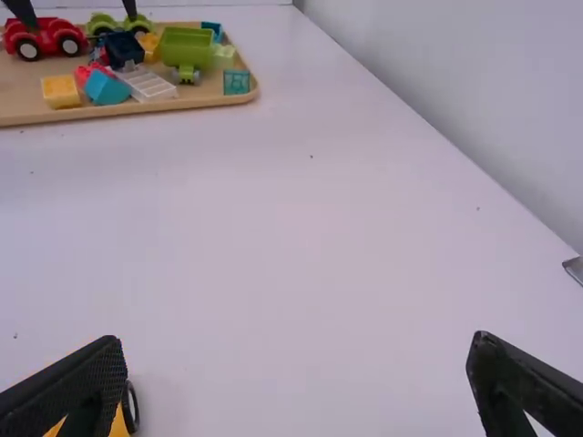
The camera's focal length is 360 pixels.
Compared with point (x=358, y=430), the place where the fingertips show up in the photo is higher.
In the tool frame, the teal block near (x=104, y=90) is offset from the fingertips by 0.214 m left, 0.033 m up and 0.351 m forward.
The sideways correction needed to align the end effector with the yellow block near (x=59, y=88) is 0.255 m left.
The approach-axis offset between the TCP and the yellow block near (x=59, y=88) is 0.337 m.
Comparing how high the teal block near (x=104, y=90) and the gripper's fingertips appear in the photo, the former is higher.
